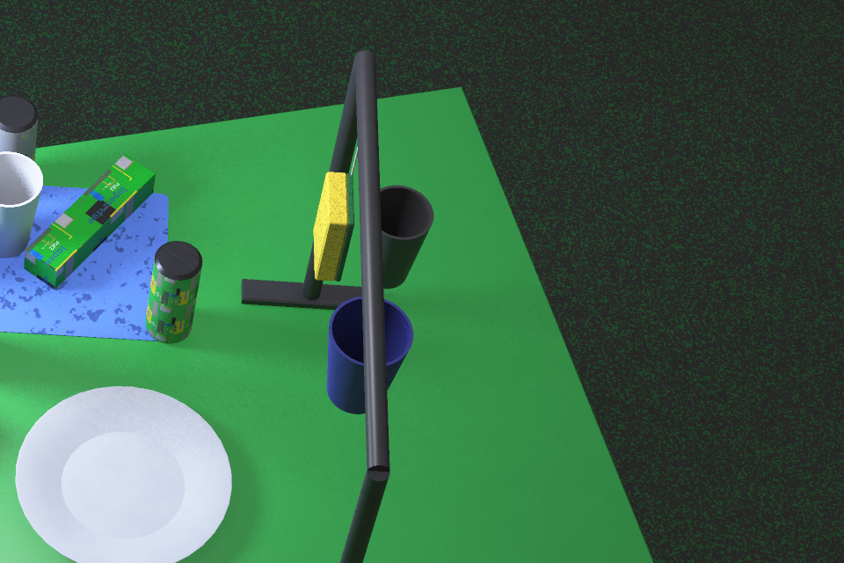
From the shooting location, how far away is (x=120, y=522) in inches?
108.69

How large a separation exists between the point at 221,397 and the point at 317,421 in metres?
0.112

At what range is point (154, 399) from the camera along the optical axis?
2.841 metres

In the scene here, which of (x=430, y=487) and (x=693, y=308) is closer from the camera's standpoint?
(x=430, y=487)

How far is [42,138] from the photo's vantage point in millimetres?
3956

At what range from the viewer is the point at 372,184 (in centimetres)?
252.0

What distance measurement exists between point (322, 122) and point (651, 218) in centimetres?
106.0

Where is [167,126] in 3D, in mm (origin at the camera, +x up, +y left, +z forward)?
(243, 399, 4011)

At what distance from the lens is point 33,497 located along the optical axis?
2748mm

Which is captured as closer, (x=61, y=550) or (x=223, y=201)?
(x=61, y=550)

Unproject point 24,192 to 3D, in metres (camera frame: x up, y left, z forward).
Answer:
(0.102, 0.454, 2.919)

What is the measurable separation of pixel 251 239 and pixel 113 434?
1.048ft

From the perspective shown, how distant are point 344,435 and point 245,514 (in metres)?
0.155

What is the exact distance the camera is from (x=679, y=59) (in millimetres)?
4272

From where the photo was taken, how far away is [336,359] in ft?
8.011

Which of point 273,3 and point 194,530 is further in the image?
point 273,3

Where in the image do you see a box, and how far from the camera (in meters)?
[89, 222], 2.938 meters

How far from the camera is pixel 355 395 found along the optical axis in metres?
2.476
